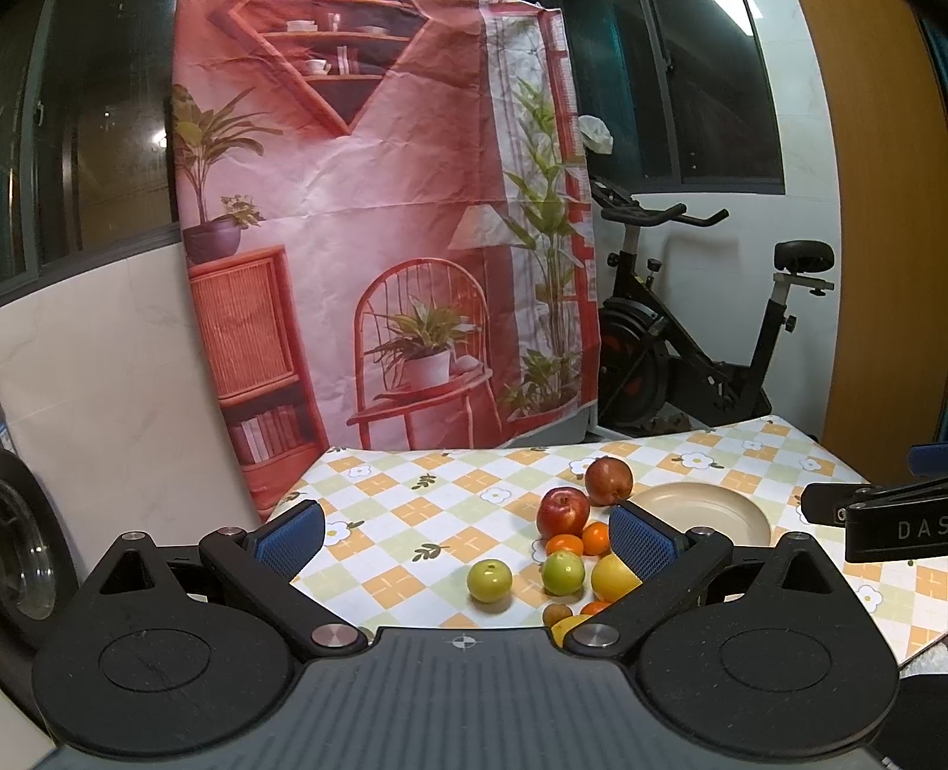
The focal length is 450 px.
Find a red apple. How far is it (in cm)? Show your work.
Pixel: (563, 510)
Opposite edges: (536, 516), (590, 508)
Apparent size = √((590 - 536)² + (516 - 508)²) = 55 px
Real size ≈ 6.4 cm
Depth = focal length × real size / apparent size = 450 × 6.4 / 55 = 52.4 cm
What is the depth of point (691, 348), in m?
1.341
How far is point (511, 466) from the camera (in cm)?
70.0
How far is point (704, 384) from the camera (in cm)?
132.7
